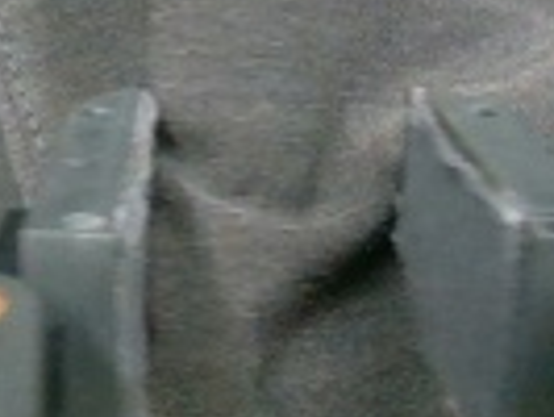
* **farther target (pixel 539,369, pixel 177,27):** pixel 177,27
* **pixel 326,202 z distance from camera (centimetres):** 11.2
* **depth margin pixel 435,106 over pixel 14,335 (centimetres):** 3.1
